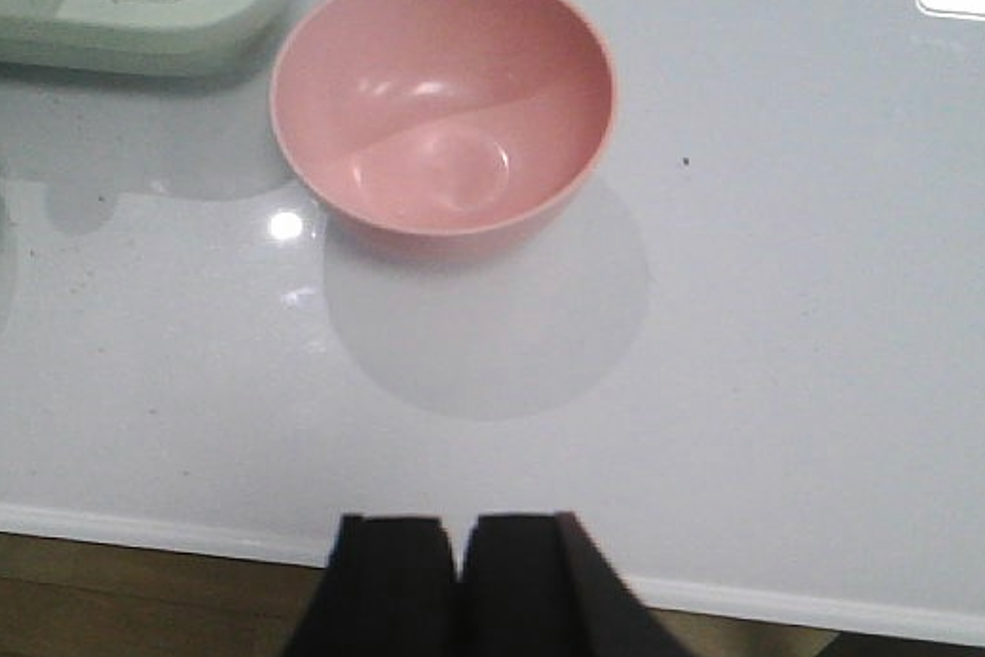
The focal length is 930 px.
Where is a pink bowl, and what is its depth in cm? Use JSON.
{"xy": [445, 93], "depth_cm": 40.5}
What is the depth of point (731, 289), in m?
0.39
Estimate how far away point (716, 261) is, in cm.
39.2
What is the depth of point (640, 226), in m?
0.40
